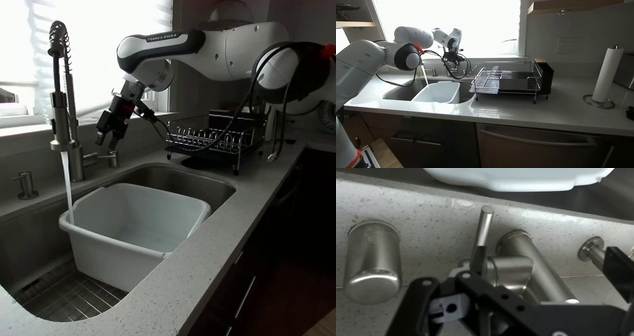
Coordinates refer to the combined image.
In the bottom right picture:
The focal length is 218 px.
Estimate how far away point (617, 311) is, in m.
0.09
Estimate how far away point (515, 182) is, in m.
0.28
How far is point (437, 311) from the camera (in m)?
0.11
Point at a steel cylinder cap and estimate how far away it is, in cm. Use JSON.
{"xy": [373, 263], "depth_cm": 17.6}
